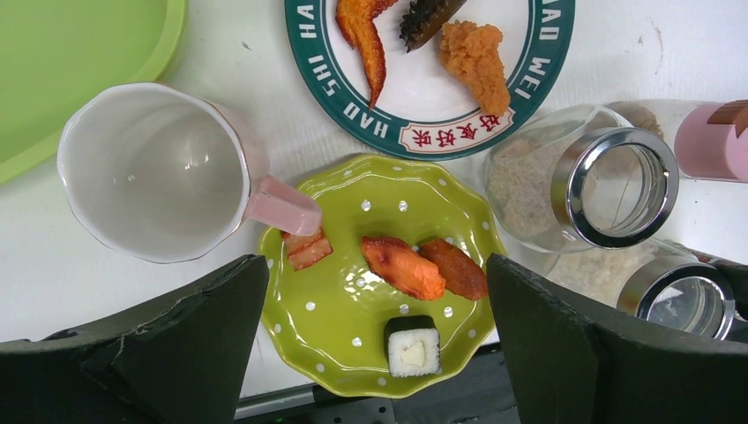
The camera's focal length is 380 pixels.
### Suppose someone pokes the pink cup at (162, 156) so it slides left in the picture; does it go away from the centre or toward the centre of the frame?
Away from the centre.

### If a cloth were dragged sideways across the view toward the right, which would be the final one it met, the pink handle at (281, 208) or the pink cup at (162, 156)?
The pink handle.

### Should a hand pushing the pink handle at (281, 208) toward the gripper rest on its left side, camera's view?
Yes.

